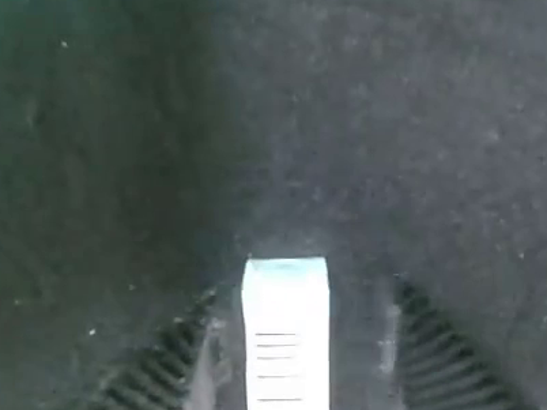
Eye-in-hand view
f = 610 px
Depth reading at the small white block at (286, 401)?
0.120 m

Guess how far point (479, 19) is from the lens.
0.106 m

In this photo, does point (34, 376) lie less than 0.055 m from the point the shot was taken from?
no

